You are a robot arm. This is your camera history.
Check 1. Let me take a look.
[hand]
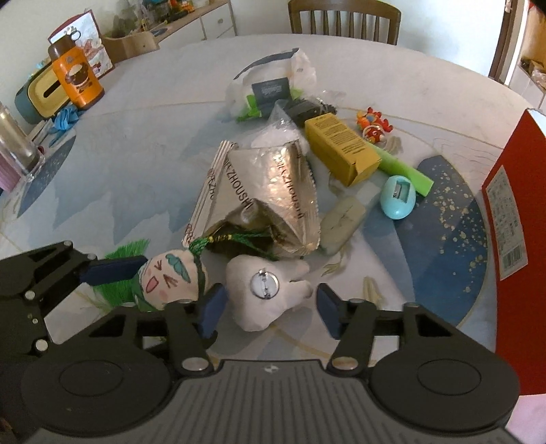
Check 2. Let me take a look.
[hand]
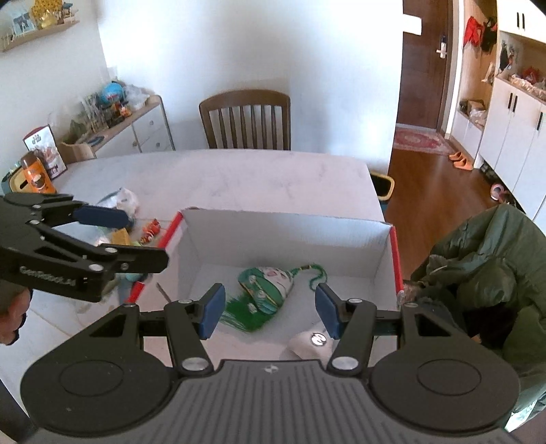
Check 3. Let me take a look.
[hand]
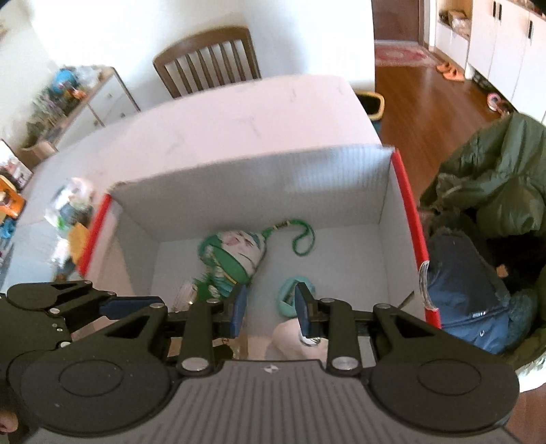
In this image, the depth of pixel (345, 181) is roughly 8.1 inches.
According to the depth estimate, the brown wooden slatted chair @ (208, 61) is 37.2 inches from the camera.
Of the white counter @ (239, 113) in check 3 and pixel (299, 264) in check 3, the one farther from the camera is the white counter @ (239, 113) in check 3.
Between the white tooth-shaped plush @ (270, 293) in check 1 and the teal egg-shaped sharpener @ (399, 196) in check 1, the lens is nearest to the white tooth-shaped plush.
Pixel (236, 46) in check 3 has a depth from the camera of 34.2 inches.
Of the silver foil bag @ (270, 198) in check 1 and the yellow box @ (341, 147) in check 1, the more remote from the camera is the yellow box.
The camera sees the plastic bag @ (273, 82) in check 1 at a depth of 10.2 inches.
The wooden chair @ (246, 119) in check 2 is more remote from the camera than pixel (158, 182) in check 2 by 23.5 inches.
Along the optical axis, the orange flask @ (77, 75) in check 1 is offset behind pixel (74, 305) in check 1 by 6.0 inches.
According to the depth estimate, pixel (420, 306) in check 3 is 5.1 inches from the camera.
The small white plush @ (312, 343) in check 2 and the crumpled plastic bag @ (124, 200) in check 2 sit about 18.3 inches from each other.
